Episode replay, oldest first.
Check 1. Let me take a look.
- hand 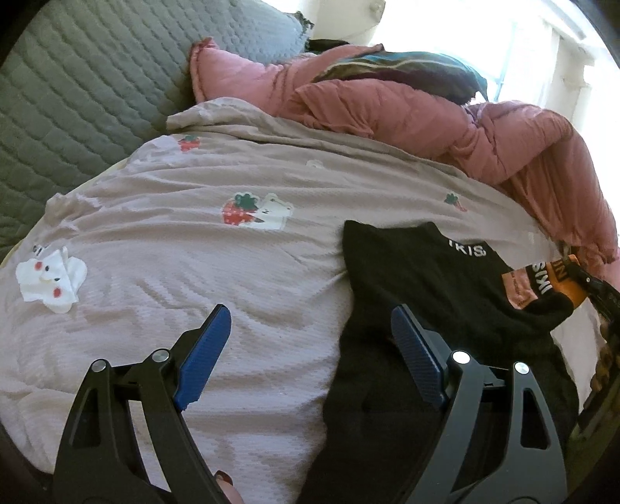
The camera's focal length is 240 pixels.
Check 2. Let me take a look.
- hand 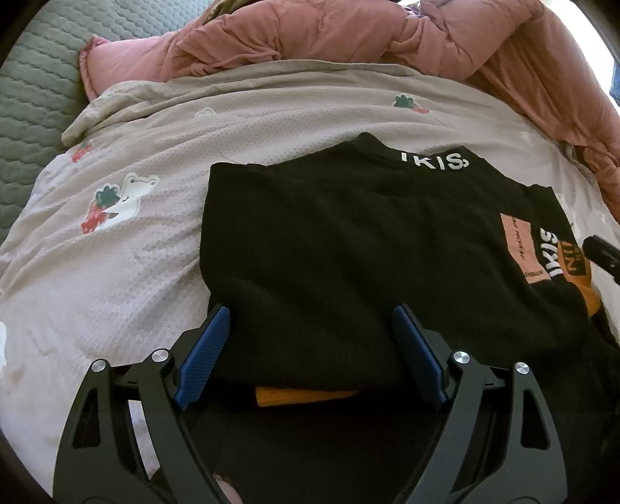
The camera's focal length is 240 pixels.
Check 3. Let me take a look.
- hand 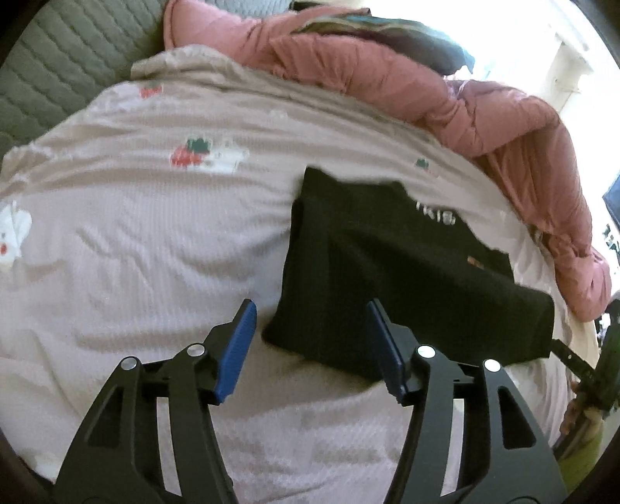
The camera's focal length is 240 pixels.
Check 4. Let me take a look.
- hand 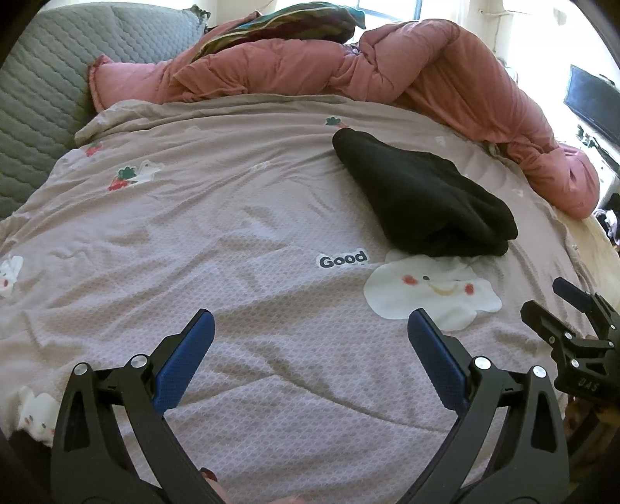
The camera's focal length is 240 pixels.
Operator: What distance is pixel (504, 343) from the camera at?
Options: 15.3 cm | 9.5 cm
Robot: 15.3 cm
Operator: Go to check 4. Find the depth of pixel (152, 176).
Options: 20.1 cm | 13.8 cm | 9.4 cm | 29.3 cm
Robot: 29.3 cm
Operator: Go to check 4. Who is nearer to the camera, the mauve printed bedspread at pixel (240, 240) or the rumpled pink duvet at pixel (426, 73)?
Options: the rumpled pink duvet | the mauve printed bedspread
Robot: the mauve printed bedspread
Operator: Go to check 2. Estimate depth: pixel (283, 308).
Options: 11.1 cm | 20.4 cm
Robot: 11.1 cm
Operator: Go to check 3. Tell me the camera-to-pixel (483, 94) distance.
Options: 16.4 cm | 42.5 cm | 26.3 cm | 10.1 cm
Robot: 42.5 cm
